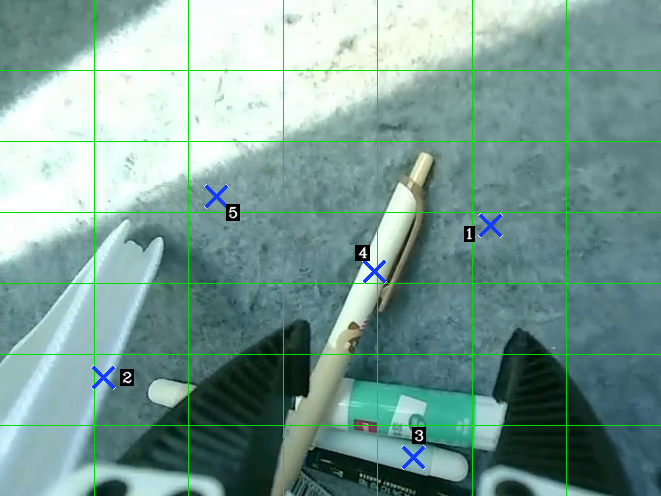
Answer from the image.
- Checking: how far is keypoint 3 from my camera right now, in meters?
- 0.188 m
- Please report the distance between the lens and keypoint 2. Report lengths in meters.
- 0.159 m
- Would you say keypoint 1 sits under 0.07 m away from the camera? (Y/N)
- N
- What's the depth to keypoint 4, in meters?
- 0.169 m
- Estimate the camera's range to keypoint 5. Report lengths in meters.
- 0.194 m
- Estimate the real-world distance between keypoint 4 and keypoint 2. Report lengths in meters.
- 0.100 m
